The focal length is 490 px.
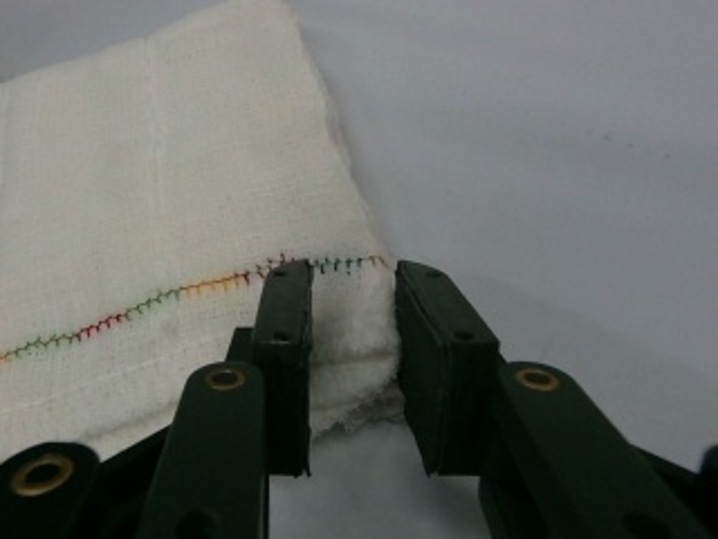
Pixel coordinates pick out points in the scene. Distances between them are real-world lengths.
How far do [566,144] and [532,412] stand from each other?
9.9 centimetres

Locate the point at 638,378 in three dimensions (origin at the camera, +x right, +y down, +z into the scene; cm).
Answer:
(5.8, 2.3, 10.8)

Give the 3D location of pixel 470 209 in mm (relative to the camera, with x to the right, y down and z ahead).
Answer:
(29, -16, 132)

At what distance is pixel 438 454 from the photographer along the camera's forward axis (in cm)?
7.5

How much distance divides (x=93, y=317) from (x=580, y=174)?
0.124 m

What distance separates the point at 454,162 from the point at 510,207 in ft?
0.068

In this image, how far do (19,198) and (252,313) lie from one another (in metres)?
0.081

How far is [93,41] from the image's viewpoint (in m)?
0.184

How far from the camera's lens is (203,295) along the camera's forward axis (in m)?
0.094

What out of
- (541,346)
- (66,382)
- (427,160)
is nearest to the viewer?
(66,382)

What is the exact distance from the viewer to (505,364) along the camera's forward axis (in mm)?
72

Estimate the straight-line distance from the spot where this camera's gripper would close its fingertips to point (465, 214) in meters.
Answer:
0.041

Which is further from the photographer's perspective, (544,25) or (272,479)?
(544,25)

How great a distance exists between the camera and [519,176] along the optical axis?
13.6 centimetres

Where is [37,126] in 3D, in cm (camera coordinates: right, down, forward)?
(-9.9, -4.4, 14.0)

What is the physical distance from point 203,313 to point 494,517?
2.38 inches

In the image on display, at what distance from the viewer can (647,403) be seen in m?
0.106

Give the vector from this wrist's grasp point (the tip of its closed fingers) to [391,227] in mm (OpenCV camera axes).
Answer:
(11, -17, 19)

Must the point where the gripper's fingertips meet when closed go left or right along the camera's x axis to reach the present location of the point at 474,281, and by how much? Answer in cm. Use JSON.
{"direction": "right", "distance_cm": 3.0}

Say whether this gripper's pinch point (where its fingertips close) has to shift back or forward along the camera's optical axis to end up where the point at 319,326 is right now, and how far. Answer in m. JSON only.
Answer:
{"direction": "back", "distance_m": 0.022}

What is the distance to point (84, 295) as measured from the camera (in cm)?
9.8

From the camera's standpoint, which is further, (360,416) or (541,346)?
(541,346)

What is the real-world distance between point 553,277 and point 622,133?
0.050 m

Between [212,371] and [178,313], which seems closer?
[212,371]

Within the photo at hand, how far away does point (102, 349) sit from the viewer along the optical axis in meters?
0.092

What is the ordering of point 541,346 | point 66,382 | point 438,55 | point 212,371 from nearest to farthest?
point 212,371 → point 66,382 → point 541,346 → point 438,55

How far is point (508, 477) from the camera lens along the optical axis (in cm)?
6.7
